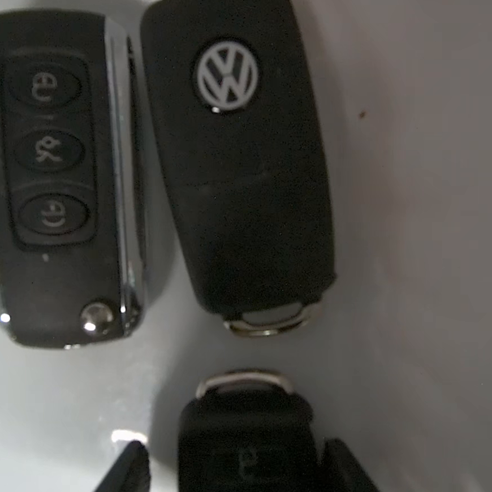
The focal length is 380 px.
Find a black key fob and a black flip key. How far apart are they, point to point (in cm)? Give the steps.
Black key fob: pixel (224, 52), depth ≈ 7.4 cm
Black flip key: pixel (246, 448), depth ≈ 7.7 cm
Gap across the image ≈ 7.3 cm
Depth gap = 7.7 - 7.4 = 0.3 cm
Straight-line distance = √(gap across the image² + depth gap²) = √(7.3² + 0.3²) = 7.3 cm
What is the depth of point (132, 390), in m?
0.101
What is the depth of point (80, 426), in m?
0.103
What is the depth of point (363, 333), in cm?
9.6
